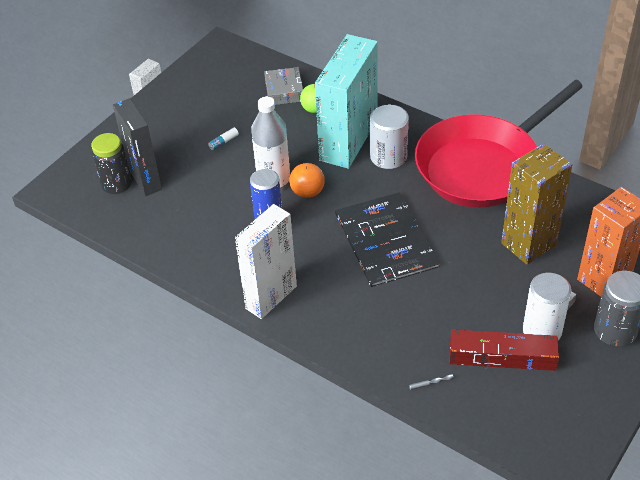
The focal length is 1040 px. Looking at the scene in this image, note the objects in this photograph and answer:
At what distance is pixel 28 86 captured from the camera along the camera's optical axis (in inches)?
144.77

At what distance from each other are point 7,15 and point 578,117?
7.074 ft

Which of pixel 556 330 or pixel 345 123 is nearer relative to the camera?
pixel 556 330

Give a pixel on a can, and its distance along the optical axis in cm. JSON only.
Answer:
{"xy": [389, 136], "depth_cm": 199.3}

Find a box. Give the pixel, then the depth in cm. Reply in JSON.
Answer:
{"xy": [137, 146], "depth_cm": 194.3}

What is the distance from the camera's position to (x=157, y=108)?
221.3 centimetres

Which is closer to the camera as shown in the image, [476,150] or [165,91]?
[476,150]

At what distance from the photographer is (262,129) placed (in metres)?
1.917

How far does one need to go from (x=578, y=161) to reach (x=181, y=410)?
58.70 inches

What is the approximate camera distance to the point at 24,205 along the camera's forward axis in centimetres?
204.6

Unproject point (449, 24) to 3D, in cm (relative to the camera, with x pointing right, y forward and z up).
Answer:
(47.5, 381.8, 79.0)

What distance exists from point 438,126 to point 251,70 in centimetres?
46.1

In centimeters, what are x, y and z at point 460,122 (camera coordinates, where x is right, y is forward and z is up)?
(28.3, 209.5, 23.6)

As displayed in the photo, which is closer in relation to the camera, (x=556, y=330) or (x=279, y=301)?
(x=556, y=330)

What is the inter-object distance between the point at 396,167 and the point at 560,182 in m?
0.389

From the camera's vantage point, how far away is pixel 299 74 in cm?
222.4

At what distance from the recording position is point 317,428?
2.703 m

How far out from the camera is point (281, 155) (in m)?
1.964

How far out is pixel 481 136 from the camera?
82.79 inches
